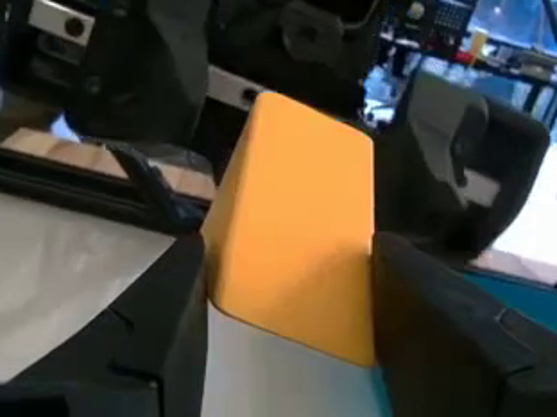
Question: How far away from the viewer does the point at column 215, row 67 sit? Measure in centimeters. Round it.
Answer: 18 centimeters

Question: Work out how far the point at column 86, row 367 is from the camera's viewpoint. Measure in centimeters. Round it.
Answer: 6 centimeters

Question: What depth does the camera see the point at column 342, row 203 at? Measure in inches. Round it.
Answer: 4 inches

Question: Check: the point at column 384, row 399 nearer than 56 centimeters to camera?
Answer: yes

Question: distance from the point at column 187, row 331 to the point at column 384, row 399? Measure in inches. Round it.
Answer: 16 inches

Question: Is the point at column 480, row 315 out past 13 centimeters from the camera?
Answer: no

